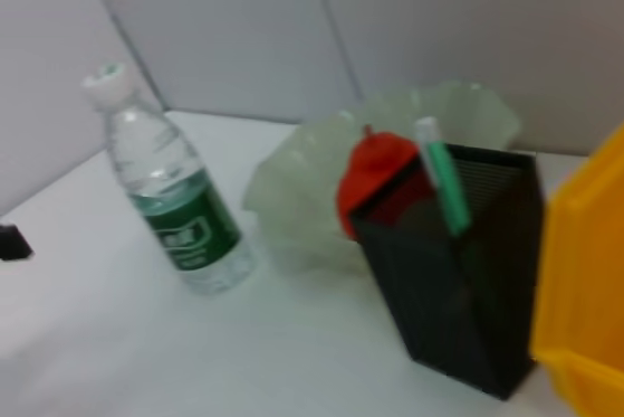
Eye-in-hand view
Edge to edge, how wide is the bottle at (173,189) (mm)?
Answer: 58 mm.
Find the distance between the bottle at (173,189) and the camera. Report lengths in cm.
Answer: 48.8 cm.
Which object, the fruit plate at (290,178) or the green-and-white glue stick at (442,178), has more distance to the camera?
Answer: The fruit plate.
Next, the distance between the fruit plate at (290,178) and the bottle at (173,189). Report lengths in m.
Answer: 0.114 m.
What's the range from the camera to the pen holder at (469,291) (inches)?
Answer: 12.6 in.
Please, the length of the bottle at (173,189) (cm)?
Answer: 18.3 cm.
